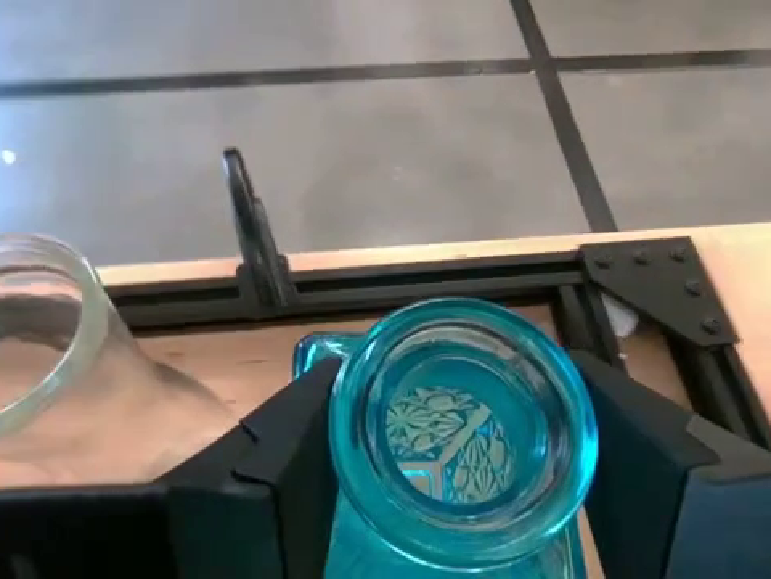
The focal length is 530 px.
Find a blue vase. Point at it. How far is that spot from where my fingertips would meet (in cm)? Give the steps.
Where the fingertips would meet: pixel (451, 380), depth ≈ 10.9 cm
Blue vase: pixel (463, 428), depth ≈ 9.6 cm
Ahead = object depth - fingertip depth = 9.6 - 10.9 = -1.3 cm
Right of the fingertips ≈ 0.1 cm
Down from the fingertips ≈ 0.7 cm
Distance = sqrt(ahead^2 + right^2 + down^2) = sqrt((-1.3)^2 + 0.1^2 + 0.7^2) = 1.5 cm
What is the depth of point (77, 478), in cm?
22.7
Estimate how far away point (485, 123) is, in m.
1.617
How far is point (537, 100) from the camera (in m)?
1.677
